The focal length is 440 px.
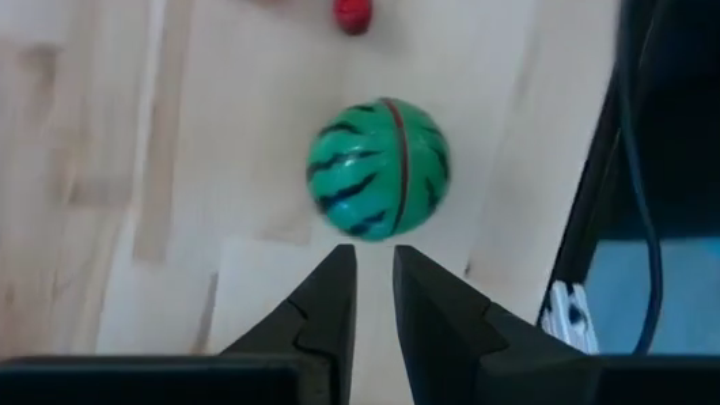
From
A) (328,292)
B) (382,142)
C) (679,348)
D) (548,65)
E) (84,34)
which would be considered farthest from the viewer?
(679,348)

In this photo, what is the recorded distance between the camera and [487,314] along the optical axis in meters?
0.071

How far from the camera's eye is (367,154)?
0.165 metres

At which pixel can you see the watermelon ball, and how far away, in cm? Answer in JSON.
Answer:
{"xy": [378, 169], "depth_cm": 16.5}

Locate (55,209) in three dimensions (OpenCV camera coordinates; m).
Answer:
(-0.146, 0.004, 0.204)

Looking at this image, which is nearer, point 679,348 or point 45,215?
point 45,215

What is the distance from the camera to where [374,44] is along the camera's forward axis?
0.681 ft

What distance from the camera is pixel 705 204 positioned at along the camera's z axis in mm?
251

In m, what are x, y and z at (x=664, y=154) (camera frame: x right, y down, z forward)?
(0.163, -0.026, 0.240)

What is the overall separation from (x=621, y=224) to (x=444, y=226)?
0.330 feet

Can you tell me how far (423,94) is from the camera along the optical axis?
216 millimetres

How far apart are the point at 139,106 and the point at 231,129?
0.142 ft

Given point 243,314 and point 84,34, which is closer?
point 84,34

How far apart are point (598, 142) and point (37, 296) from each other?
29.8 centimetres

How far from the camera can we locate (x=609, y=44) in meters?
0.224

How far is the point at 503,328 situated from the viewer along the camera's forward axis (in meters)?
0.067

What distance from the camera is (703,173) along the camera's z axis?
246 millimetres

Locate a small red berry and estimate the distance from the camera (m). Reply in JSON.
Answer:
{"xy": [352, 4], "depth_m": 0.188}

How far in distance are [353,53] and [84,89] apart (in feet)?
0.410
